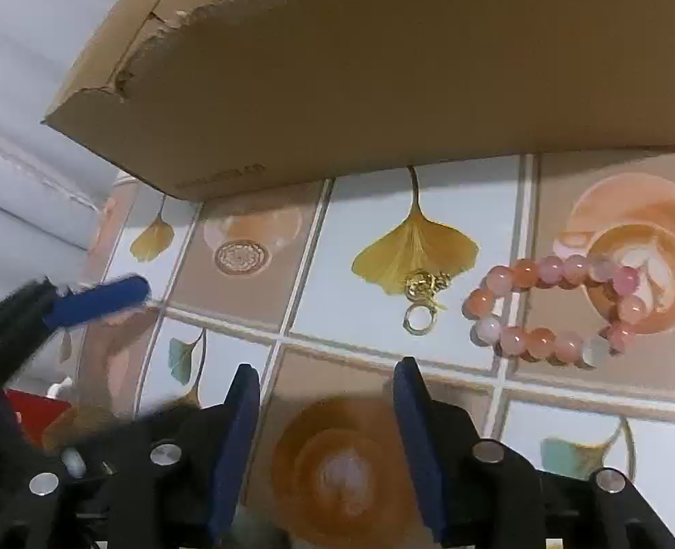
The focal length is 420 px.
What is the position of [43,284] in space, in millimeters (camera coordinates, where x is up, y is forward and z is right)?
(-6, 194, -163)

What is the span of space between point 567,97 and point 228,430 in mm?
140

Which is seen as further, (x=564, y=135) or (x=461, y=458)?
(x=564, y=135)

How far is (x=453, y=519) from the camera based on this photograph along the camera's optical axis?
6.5 cm

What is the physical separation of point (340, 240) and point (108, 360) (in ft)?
0.620

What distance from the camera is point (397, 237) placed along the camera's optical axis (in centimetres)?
17.5

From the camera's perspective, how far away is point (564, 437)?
11.4cm

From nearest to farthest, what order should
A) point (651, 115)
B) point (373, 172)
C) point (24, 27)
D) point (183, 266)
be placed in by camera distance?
1. point (651, 115)
2. point (373, 172)
3. point (183, 266)
4. point (24, 27)

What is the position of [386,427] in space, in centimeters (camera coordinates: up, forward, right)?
(-5.6, 14.8, 1.8)

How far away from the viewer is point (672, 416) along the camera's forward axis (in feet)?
0.316

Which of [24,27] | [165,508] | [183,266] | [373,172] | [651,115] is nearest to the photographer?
[165,508]

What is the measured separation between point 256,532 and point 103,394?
15.8 cm

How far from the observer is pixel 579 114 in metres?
0.123

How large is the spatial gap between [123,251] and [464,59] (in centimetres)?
27.8

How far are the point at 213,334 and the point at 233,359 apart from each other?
0.022 metres

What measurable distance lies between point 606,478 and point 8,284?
1.436 metres

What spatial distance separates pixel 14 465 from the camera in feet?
0.336

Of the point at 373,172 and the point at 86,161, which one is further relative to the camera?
the point at 86,161

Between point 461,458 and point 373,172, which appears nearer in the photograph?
point 461,458

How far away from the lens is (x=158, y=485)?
65mm

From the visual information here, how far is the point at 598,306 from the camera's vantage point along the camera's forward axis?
0.401 ft

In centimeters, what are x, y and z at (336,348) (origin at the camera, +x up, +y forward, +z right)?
(-3.0, 17.1, 0.0)

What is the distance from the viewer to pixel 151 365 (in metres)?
0.231
